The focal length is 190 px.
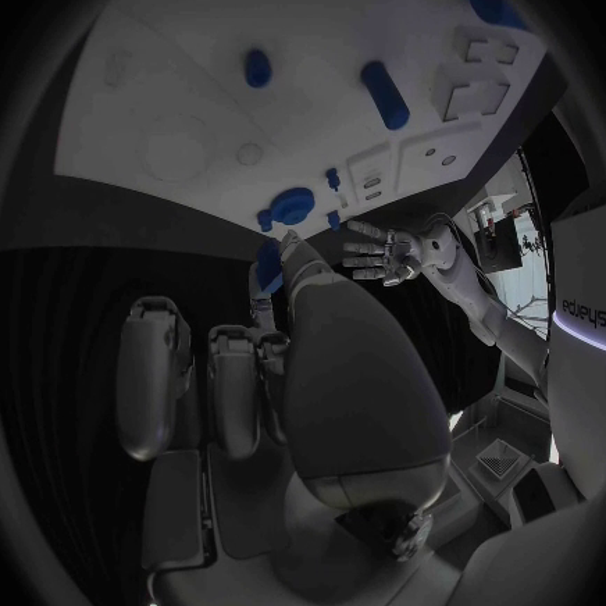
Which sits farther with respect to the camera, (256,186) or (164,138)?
(256,186)

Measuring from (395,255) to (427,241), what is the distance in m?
0.082

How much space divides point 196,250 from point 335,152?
0.246 metres

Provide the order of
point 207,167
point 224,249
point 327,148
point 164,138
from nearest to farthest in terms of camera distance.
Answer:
point 164,138
point 207,167
point 327,148
point 224,249

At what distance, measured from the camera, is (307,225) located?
336 mm

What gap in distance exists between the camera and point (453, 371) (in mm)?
1060

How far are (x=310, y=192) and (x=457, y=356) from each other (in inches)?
59.06

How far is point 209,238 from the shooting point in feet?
0.856

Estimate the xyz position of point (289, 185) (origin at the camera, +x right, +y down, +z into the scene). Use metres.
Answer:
(-0.016, -0.113, 0.206)

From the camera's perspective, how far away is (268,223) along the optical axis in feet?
0.796

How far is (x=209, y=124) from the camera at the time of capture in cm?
10.0

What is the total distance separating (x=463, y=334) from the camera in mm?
1093

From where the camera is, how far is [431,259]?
0.365 m

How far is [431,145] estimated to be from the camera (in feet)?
0.523

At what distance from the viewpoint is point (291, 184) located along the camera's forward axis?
0.671 feet

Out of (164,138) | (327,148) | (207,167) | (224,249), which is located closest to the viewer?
(164,138)

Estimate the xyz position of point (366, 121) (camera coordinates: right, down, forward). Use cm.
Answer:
(5.8, -13.5, 13.5)

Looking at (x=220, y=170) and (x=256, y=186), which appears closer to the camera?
(x=220, y=170)

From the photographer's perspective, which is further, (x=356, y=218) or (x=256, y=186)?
(x=356, y=218)

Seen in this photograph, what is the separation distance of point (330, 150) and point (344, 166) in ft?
0.117

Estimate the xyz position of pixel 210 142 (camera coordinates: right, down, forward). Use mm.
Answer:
(-72, -102, 115)

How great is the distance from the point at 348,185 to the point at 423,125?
0.118 metres

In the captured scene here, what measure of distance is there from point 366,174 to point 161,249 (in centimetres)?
29.8
